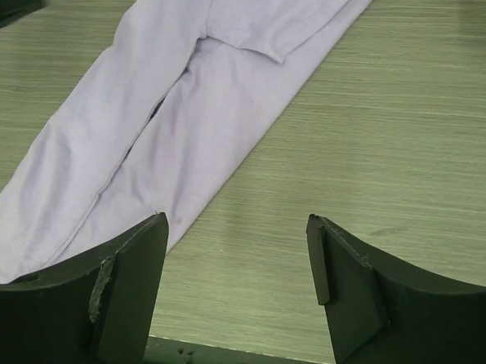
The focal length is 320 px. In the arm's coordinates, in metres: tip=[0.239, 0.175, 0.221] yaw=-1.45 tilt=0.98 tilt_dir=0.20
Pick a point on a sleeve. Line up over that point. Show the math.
Sleeve: at (270, 24)
Spot straight below the gripper: (263, 222)
Offset right in the picture ~ 0.010 m
Offset up in the picture ~ 0.231 m
Picture right, in the arm's axes = (cos(yaw), sin(yaw)) = (cos(-1.45), sin(-1.45)) = (0.121, -0.993)
Picture up, in the arm's axes = (-sin(yaw), cos(yaw)) = (0.993, 0.121)
Move = offset right * picture right + offset up * picture up = 0.010 * (0.121, -0.993) + 0.231 * (0.993, 0.121) = (0.231, 0.018) m
Target = tip + move = (0.239, 0.175) + (0.231, 0.018) = (0.470, 0.193) m
Length of the move = sqrt(0.231**2 + 0.018**2) = 0.232 m
Lined up before moving (within 0.02 m)? 0.232 >= 0.02, so no
